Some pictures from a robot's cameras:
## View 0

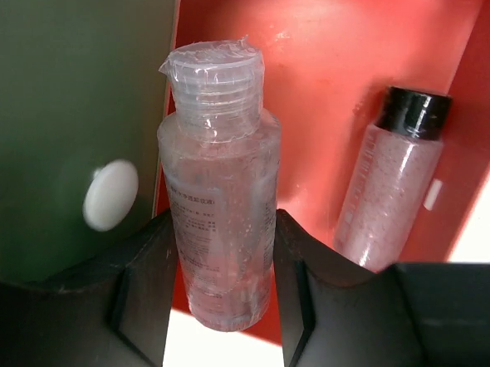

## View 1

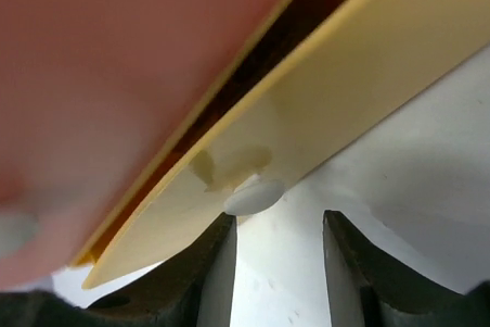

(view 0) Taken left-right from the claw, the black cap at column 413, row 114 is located 8.3cm right.
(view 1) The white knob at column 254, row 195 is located 1.6cm from the end effector's fingertips.
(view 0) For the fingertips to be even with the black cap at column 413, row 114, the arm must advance 2.9cm.
